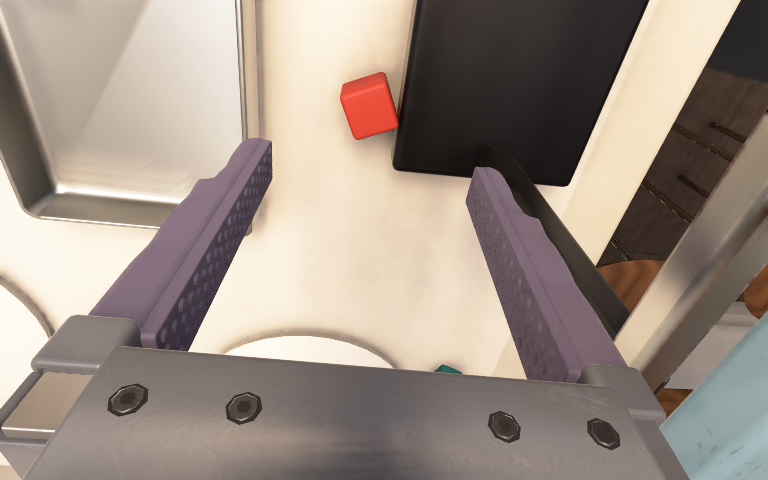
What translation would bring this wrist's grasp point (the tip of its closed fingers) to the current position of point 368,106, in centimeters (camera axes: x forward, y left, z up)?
(7.9, 0.5, 5.3)

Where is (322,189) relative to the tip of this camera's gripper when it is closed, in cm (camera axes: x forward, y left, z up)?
(14.3, 4.3, 1.1)

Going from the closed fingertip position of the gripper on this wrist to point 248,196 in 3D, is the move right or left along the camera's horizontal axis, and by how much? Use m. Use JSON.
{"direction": "left", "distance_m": 0.040}

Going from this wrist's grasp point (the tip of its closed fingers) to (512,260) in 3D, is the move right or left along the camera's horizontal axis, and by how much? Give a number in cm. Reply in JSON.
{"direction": "right", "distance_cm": 4.1}

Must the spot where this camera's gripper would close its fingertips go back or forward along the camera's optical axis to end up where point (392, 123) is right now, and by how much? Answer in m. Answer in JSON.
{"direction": "forward", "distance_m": 0.086}

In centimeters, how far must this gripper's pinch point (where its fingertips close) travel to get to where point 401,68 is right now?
12.8

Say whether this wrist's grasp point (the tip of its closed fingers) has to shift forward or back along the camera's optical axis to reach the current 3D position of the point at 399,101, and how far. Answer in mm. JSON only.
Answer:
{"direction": "forward", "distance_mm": 97}

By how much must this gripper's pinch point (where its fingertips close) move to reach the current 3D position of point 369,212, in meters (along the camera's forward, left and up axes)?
(0.157, 0.007, -0.006)

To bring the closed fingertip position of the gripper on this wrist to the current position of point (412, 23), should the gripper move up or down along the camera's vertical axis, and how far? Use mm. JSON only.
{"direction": "up", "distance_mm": 96}

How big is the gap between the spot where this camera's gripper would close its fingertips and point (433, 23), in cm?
11.4

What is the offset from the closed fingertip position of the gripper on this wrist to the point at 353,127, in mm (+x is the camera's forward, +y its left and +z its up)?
(86, 15, 42)

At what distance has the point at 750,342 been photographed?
0.251 meters

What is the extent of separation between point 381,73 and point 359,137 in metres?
0.042

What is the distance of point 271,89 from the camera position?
26.5 centimetres

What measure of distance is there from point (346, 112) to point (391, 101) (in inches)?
1.11

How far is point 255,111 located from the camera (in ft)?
0.852

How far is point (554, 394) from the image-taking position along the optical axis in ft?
0.211

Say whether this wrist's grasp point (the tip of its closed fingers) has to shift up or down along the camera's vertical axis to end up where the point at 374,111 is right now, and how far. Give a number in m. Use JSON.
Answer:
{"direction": "up", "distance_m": 0.051}

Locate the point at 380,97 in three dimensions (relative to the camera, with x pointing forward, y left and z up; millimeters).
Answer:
(242, 2, 85)

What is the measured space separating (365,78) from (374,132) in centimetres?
3.5
